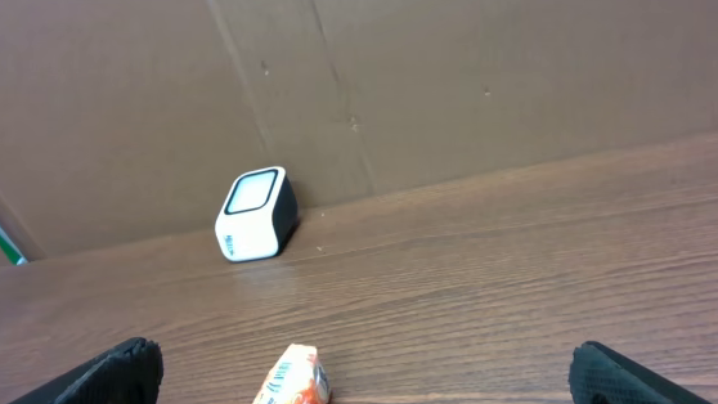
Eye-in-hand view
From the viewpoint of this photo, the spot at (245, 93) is 63.6 cm away.
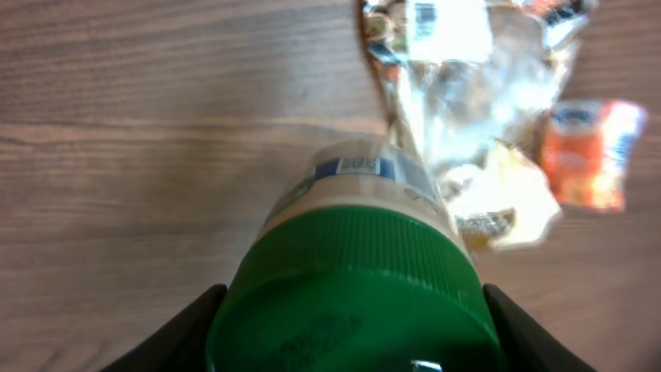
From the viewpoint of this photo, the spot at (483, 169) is 23.4 cm away.
